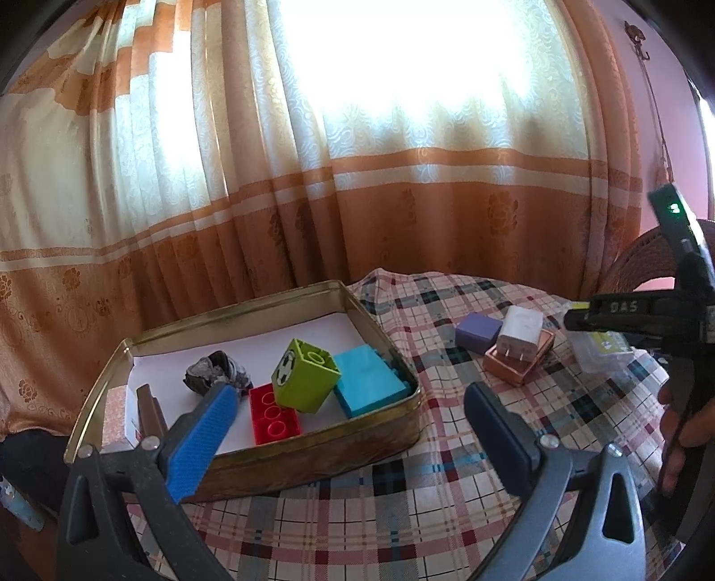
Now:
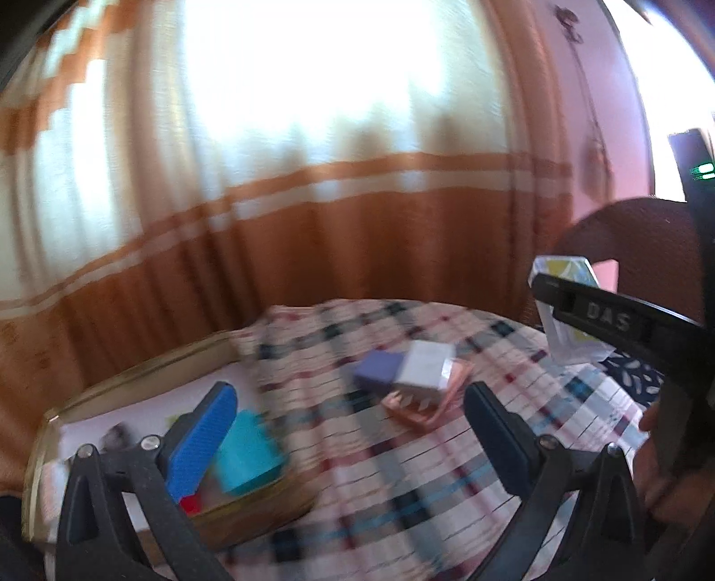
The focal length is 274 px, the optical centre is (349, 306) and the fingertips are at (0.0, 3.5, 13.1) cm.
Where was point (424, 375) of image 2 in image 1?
[523, 333]
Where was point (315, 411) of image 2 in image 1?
[417, 360]
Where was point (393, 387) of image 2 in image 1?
[496, 340]
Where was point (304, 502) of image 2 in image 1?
[415, 432]
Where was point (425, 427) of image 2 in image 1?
[518, 380]
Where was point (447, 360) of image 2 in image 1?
[540, 325]
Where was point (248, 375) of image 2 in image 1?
[353, 323]
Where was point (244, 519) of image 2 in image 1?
[362, 442]
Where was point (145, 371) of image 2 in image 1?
[234, 314]
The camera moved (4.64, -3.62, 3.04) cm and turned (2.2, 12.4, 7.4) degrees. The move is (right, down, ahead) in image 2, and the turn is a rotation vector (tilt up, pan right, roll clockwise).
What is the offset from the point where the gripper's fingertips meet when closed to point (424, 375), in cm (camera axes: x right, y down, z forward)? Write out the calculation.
Match in image 1: (523, 333)
Lens distortion: too large to triangulate
Depth ~ 18.8 cm
Right of the camera ~ 5.4 cm
Down from the camera ~ 5.0 cm
Offset = (right, down, depth) - fingertips = (5.4, 5.0, 18.8) - (0.0, 3.5, 13.1) = (5.4, 1.5, 5.7) cm
Would the fingertips close on that exact spot? no
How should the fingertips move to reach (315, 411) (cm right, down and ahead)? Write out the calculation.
Match in image 1: (417, 360)
Lens distortion: too large to triangulate
Depth ~ 22.1 cm
Right of the camera ~ -2.9 cm
Down from the camera ~ 9.1 cm
Offset = (right, down, depth) - fingertips = (-2.9, 9.1, 22.1) - (0.0, 3.5, 13.1) = (-2.9, 5.6, 9.0) cm
Would the fingertips close on that exact spot? no
